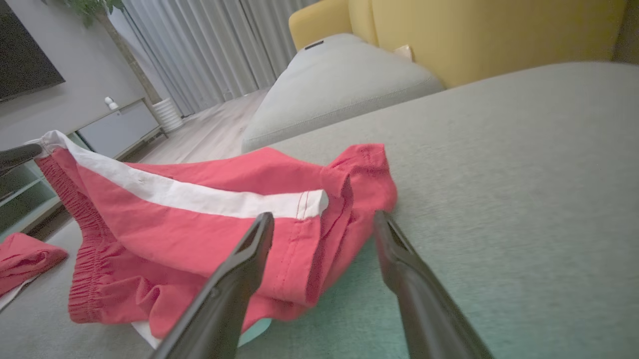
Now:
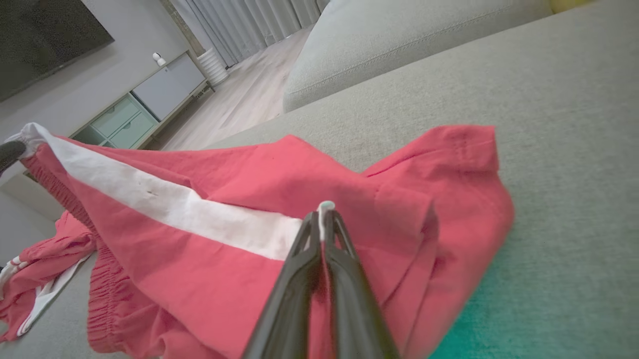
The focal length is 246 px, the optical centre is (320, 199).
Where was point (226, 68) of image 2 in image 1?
[182, 117]
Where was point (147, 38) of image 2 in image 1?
[100, 83]
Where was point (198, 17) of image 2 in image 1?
[157, 69]
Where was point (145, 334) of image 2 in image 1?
[125, 304]
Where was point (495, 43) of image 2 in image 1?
[396, 109]
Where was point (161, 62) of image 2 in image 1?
[114, 106]
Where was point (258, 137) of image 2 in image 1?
hidden
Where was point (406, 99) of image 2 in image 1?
[337, 142]
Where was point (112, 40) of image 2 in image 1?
[62, 80]
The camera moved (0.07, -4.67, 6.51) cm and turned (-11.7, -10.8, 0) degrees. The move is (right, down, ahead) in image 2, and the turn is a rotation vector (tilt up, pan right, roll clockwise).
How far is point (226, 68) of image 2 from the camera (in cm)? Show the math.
In image 1: (182, 117)
Lens distortion: small
Without the rotation = (182, 117) rotated by (11.7, 10.8, 0) degrees = (229, 66)
Shift in x = 229 - 226 = 3 px, too small to triangulate
Depth ~ 380.7 cm
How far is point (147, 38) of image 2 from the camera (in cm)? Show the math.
In image 1: (100, 83)
Lens distortion: too large to triangulate
Depth ~ 265.4 cm
